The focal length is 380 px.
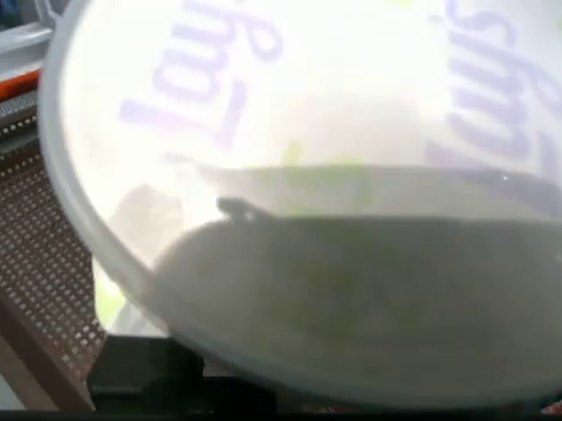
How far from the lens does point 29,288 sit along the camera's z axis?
0.420m

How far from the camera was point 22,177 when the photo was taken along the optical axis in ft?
1.674

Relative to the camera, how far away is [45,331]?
0.392m

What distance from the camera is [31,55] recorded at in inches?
50.06

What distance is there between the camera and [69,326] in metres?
0.405

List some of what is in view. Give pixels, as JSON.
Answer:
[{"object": "white lid", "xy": [321, 176]}]

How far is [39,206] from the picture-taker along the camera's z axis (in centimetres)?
48.7

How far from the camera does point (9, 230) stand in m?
0.459
